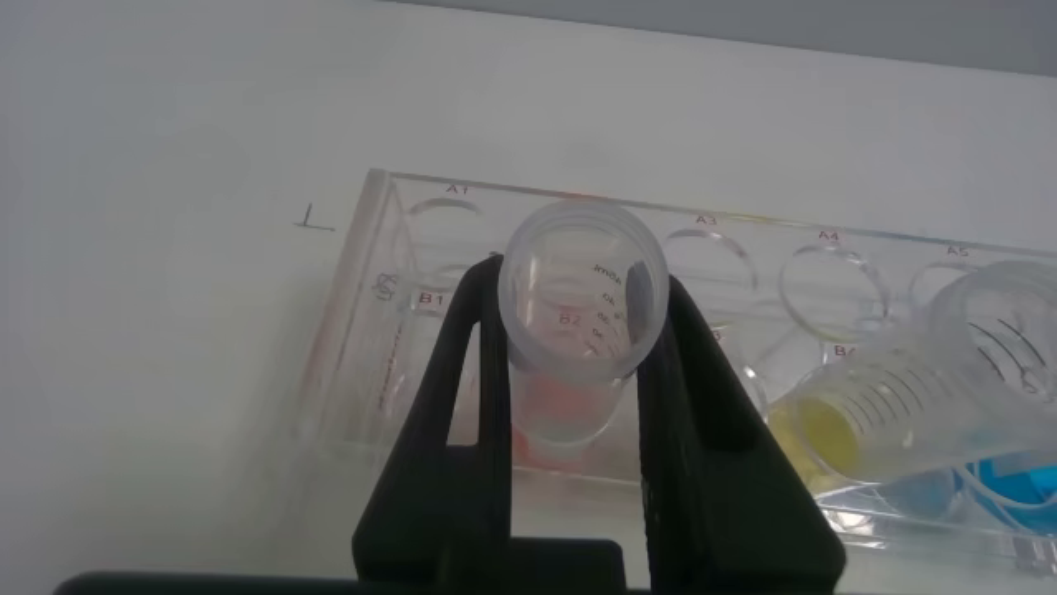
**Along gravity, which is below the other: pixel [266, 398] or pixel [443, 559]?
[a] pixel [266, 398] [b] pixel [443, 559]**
[a] pixel [266, 398]

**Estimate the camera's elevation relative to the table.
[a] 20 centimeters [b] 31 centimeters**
[a] 20 centimeters

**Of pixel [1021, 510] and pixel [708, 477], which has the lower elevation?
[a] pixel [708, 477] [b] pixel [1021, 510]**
[b] pixel [1021, 510]

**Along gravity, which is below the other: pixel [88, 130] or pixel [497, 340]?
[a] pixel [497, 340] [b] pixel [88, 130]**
[b] pixel [88, 130]

